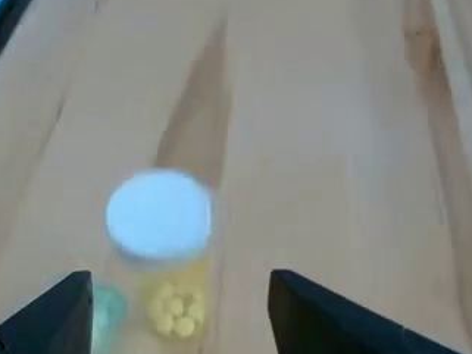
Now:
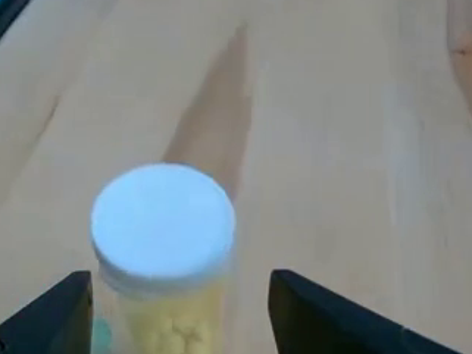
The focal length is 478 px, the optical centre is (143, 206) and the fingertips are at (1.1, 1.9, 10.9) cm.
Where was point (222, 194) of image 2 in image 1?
[203, 194]
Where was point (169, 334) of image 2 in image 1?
[170, 297]
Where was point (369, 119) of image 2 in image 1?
[334, 105]
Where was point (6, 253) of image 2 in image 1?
[31, 241]
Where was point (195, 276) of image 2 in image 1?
[188, 252]
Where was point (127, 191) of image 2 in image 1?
[128, 195]
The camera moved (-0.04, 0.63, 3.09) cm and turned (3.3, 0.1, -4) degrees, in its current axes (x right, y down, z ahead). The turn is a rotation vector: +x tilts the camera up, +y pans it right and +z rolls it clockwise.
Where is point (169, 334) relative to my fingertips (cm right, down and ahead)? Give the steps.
In image 1: (170, 297)
Lens distortion: small
With the camera's turn undone = (170, 297) rotated by (-3.3, -0.1, 4) degrees = (162, 328)
Parallax in x = 162 - 169 = -7 px, too small to triangulate
Depth by eye: about 10.5 cm
Right of the camera = (x - centre x) * depth / focal length = (169 - 143) * 10.5 / 478 = 0.6 cm
Down from the camera = (y - centre y) * depth / focal length = (334 - 206) * 10.5 / 478 = 2.8 cm
Offset = (right, down, depth) - fingertips = (0.6, 2.8, 10.5) - (1.1, 1.9, 10.9) = (-0.5, 0.9, -0.4) cm
Between the fingers? yes
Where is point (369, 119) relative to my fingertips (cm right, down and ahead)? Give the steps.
In image 1: (334, 105)
Lens distortion: small
With the camera's turn undone = (334, 105) rotated by (-3.3, -0.1, 4) degrees = (337, 147)
Parallax in x = 337 - 369 = -32 px
Pixels from centre = 337 - 143 = 194 px
Depth = (focal length * move right - pixels from centre * move ahead) / parallax = (478 * (-0.04) - 194 * 3.09) / (-32) = (-19.12 - 599.46) / (-32) = -618.58 / (-32) = 19.3 cm
Right of the camera = (x - centre x) * depth / focal length = (369 - 143) * 19.3 / 478 = 9.1 cm
Down from the camera = (y - centre y) * depth / focal length = (119 - 206) * 19.3 / 478 = -3.5 cm
Offset = (right, down, depth) - fingertips = (9.1, -3.5, 19.3) - (1.1, 1.9, 10.9) = (8.0, -5.4, 8.4) cm
Between the fingers? no
